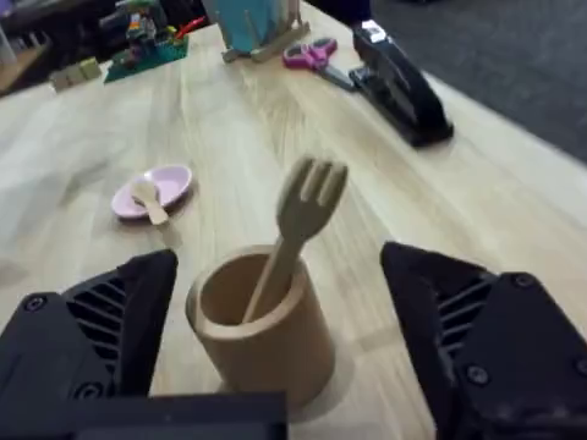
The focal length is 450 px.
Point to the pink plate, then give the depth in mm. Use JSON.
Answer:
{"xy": [170, 185], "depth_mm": 418}

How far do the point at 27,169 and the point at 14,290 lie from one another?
0.273 metres

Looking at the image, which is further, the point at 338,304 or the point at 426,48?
the point at 426,48

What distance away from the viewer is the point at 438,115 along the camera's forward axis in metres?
0.352

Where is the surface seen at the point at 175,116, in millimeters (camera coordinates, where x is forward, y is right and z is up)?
(572, -153, 134)

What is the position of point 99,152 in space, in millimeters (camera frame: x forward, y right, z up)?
(545, -240, 84)

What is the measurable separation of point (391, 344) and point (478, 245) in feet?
0.275

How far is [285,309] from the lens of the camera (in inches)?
7.20

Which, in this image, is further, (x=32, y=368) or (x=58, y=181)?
(x=58, y=181)

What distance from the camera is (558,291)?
22.6 cm

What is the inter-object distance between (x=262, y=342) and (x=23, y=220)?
384 mm

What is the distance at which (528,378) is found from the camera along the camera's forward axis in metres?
0.105

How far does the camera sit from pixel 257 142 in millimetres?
449

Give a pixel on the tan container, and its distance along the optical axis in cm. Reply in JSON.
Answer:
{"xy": [253, 328], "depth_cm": 18.0}

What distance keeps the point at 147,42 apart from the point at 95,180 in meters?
0.453

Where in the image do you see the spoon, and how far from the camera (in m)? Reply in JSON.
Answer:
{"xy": [146, 199], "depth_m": 0.384}

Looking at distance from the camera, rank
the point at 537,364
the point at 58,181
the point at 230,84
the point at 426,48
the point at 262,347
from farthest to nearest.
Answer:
the point at 426,48 > the point at 230,84 > the point at 58,181 > the point at 262,347 > the point at 537,364

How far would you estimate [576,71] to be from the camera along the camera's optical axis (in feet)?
7.018

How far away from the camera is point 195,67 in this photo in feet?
2.395

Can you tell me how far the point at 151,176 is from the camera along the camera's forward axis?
1.427 feet
